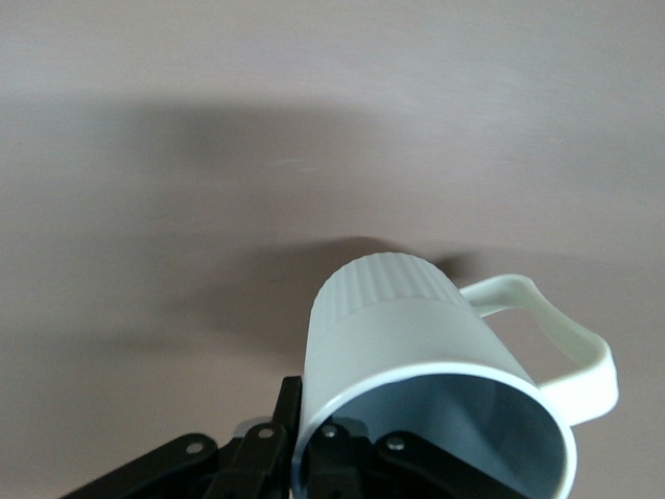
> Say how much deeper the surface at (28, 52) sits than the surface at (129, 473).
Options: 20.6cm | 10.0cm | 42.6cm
10.0cm
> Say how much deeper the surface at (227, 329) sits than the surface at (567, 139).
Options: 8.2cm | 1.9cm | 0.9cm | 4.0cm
4.0cm
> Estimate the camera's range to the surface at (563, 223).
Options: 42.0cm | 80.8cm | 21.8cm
21.8cm
